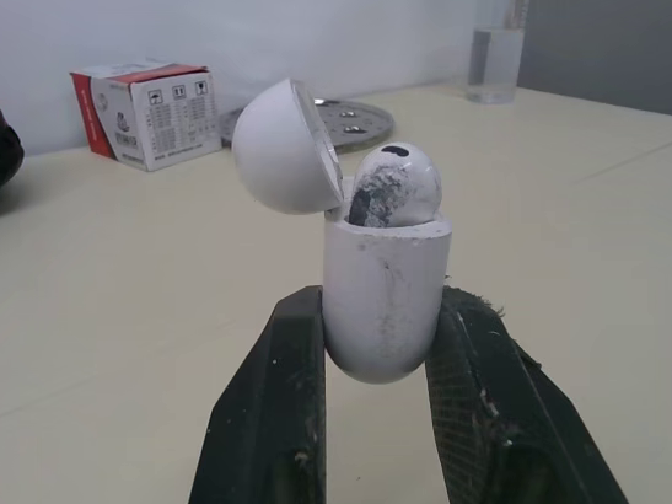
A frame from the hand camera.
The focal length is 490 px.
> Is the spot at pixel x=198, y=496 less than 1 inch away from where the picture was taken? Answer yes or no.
no
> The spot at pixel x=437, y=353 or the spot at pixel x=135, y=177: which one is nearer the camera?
spot at pixel x=437, y=353
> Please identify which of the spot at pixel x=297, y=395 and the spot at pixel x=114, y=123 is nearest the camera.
spot at pixel x=297, y=395
